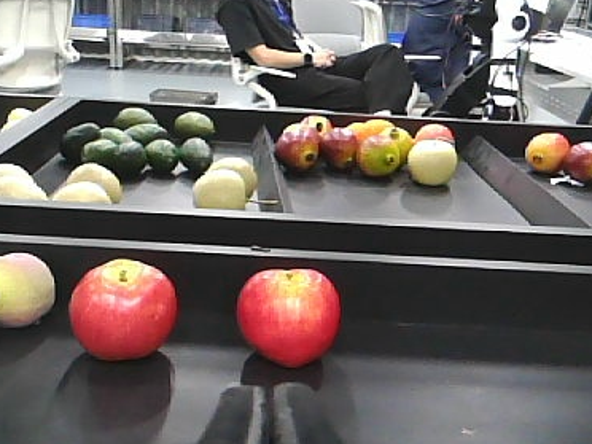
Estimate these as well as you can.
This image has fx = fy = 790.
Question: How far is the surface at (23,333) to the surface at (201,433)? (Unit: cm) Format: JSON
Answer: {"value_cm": 24.9}

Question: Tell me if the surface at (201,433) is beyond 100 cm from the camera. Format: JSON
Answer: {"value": false}

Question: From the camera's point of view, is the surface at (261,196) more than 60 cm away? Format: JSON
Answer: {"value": true}

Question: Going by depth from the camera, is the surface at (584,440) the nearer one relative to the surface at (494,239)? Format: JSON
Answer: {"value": true}

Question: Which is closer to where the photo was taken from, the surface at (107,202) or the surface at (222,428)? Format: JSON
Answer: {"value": "surface at (222,428)"}

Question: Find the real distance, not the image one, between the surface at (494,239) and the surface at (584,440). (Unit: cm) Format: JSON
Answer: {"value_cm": 32.9}

